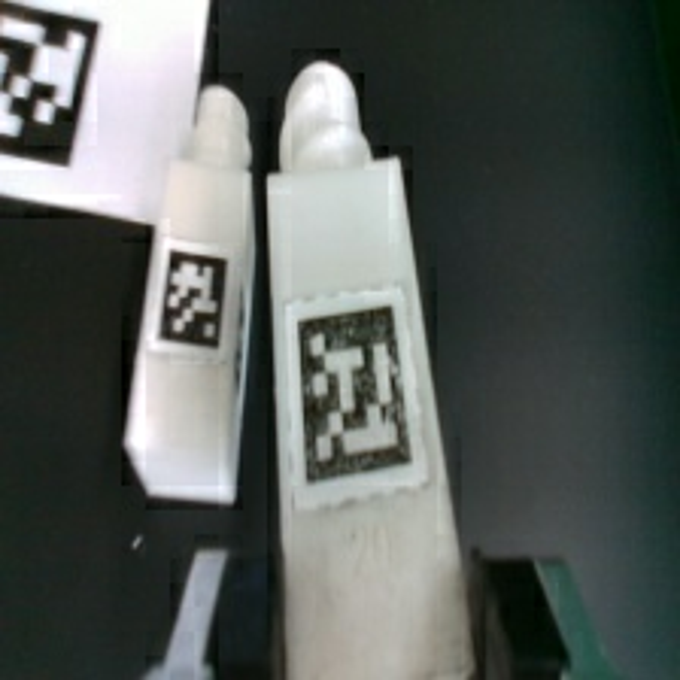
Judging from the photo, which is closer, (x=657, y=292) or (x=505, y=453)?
(x=505, y=453)

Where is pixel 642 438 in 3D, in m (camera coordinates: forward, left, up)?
(0.205, -0.126, -0.025)

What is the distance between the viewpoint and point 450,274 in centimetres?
21.4

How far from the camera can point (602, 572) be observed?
0.188 m

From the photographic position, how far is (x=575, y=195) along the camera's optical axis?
0.769 ft

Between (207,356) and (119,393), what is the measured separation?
0.048 meters

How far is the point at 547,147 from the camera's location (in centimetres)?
24.0

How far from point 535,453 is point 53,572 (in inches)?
7.16

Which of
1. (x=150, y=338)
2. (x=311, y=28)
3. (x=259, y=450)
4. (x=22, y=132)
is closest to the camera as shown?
(x=150, y=338)

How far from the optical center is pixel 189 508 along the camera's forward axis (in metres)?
0.175

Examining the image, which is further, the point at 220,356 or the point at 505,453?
the point at 505,453

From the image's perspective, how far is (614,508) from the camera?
195mm

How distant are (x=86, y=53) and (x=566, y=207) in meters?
0.228

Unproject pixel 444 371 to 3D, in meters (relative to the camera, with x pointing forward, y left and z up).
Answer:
(0.201, -0.042, -0.009)

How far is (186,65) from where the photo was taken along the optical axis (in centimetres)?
22.6

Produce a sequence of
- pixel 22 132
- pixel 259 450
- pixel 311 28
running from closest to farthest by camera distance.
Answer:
pixel 259 450, pixel 22 132, pixel 311 28

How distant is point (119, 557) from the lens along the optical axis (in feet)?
0.552

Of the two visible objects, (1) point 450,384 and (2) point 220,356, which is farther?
(1) point 450,384

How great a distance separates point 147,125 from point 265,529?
116 millimetres

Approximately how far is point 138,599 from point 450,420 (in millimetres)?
123

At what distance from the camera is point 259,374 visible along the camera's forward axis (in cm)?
19.1

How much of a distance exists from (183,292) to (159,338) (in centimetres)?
1.2

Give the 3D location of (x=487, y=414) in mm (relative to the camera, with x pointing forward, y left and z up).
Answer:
(199, -59, -19)
